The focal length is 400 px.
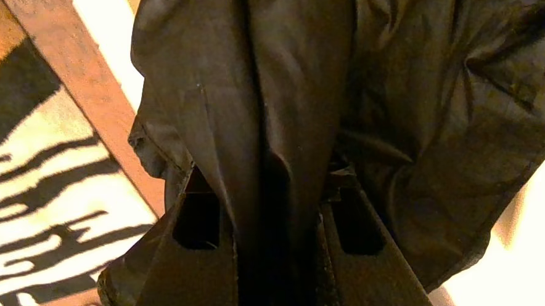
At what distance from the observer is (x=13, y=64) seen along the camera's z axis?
0.545 m

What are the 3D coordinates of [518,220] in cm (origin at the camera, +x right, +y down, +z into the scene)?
(17.1, 4.8, 29.8)

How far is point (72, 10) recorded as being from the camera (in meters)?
0.523

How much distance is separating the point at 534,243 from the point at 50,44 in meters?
0.610

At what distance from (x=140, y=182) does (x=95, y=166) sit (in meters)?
0.087

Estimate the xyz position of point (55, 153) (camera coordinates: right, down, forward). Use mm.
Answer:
(-376, 1, 650)

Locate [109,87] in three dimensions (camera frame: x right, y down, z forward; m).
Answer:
(-0.259, -0.105, 0.604)

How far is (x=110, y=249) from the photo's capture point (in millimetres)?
811

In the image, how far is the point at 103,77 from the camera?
1.942ft

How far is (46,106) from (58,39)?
118 mm

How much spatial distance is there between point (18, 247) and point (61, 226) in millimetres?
108

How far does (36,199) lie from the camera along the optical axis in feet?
2.285

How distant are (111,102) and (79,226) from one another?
0.296m

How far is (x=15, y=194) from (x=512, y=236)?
744 millimetres

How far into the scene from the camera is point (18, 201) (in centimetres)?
69.1

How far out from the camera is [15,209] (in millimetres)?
699

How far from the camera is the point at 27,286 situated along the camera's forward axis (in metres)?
0.831

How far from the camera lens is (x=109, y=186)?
719 millimetres
